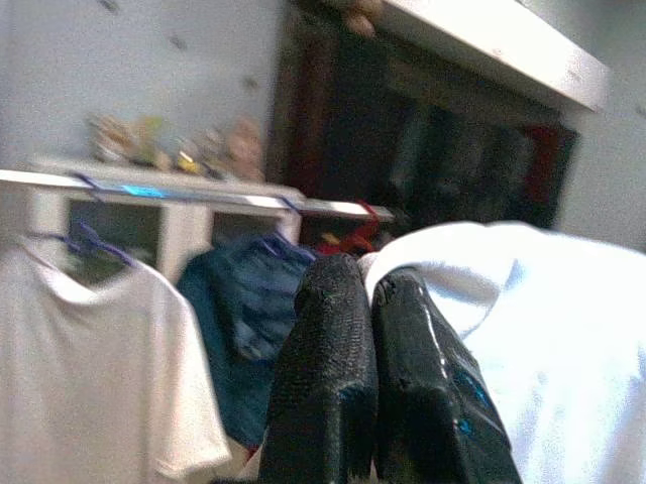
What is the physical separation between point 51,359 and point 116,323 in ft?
0.416

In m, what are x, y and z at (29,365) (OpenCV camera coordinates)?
(-0.444, 0.178, 0.618)

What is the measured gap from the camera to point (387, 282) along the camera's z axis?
0.082 meters

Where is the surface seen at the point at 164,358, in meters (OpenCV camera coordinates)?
(-0.231, 0.161, 0.591)

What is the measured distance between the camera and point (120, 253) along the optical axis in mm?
594

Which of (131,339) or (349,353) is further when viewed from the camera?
(131,339)

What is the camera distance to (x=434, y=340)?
0.220ft

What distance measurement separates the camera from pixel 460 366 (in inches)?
2.55

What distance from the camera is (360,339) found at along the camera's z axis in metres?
0.064

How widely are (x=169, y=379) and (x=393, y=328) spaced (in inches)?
23.36

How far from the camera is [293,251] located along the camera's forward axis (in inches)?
32.64

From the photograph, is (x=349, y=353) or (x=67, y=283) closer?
(x=349, y=353)

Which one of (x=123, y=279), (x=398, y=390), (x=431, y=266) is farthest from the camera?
(x=123, y=279)

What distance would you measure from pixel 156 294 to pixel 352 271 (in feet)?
1.843

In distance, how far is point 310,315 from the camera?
0.069 meters

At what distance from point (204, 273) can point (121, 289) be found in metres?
0.238

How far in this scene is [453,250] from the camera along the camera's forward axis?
0.319ft

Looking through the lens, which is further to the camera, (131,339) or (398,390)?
(131,339)

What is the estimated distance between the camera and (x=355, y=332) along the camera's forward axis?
6.5 centimetres

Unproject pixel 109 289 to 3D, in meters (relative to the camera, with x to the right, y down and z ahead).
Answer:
(-0.308, 0.062, 0.587)

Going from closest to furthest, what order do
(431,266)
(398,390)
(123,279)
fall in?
(398,390) → (431,266) → (123,279)

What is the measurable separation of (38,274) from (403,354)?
689 mm
